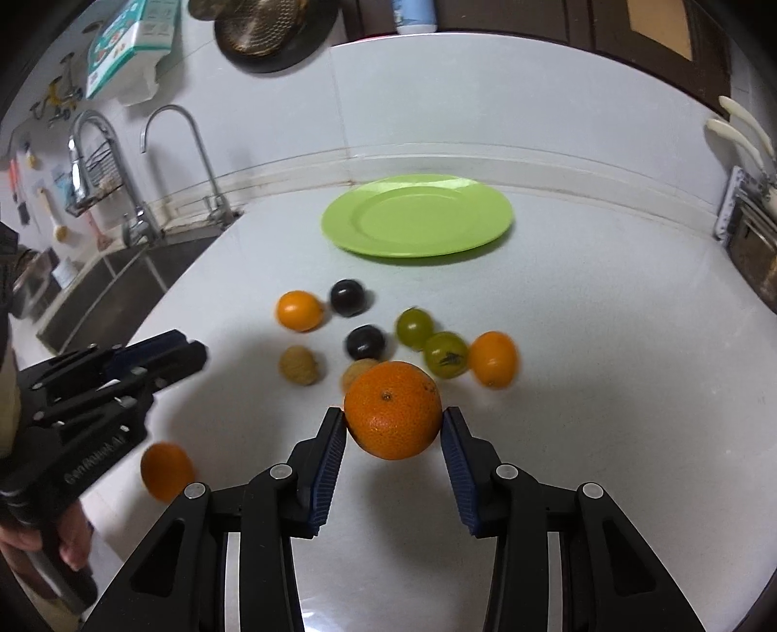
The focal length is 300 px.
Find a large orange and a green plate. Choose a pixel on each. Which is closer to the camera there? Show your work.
Large orange: pixel (392, 402), depth ≈ 10.5 cm
Green plate: pixel (422, 214), depth ≈ 33.2 cm
Comparison: 10.5 < 33.2
Closer: large orange
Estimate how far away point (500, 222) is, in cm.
28.0
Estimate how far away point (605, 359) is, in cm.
17.8
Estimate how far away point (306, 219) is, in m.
0.372
